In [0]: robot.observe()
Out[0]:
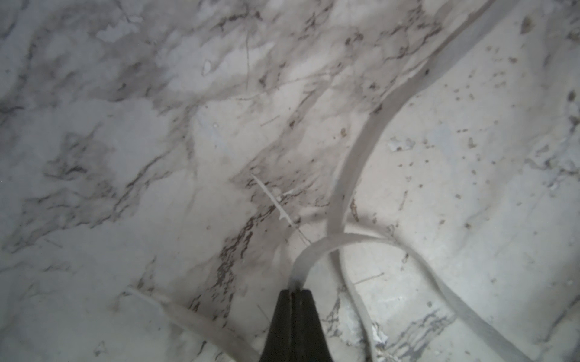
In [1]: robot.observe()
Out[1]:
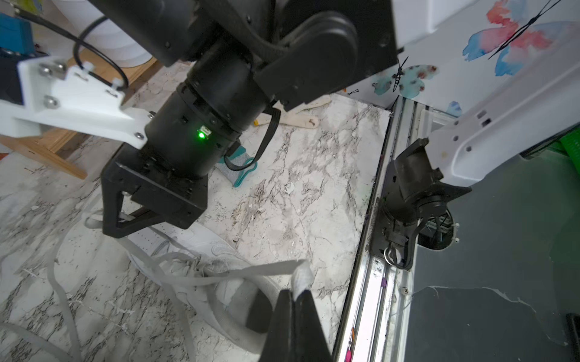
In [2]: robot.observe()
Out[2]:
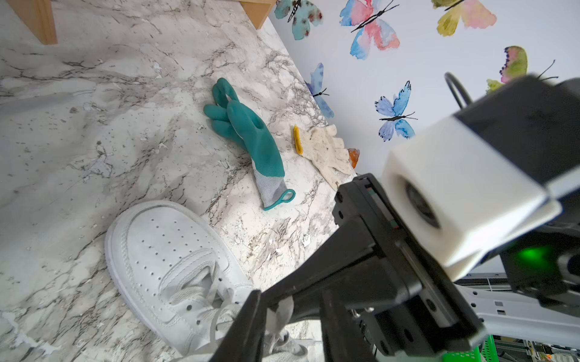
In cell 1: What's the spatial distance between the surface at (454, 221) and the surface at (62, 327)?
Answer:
65.9 cm
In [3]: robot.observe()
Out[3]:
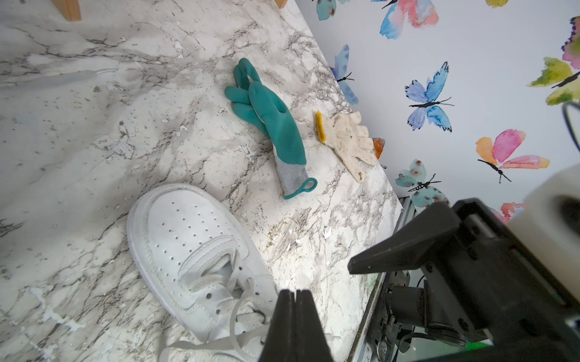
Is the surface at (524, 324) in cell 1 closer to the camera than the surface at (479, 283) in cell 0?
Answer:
no
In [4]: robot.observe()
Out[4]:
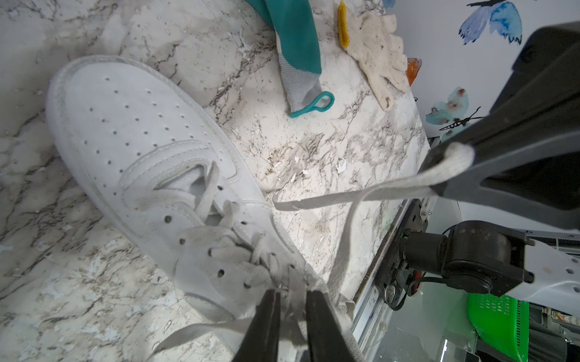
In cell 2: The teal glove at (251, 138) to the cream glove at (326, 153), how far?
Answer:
23.7 cm
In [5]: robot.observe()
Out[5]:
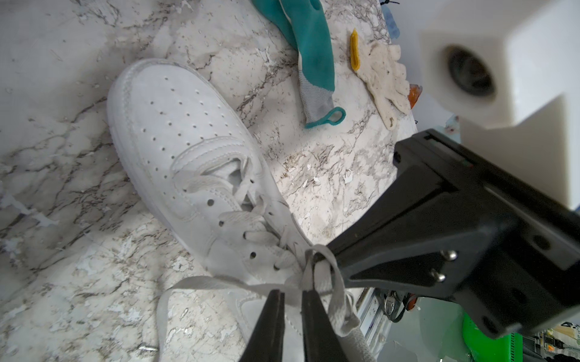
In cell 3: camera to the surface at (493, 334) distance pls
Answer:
11.3 cm
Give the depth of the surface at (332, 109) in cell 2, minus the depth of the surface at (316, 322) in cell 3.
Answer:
53.6 cm
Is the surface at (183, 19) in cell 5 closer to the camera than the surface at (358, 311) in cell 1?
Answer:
yes
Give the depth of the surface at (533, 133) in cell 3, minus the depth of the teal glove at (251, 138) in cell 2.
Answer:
9.8 cm
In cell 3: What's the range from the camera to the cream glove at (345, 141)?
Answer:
45.3 cm
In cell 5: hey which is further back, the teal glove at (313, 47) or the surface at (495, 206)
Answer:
the teal glove at (313, 47)
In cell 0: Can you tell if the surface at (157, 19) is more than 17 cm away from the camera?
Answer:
no
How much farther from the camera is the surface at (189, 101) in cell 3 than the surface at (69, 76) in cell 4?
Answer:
15.6 cm
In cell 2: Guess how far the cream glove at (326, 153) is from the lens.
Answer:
49.5 cm
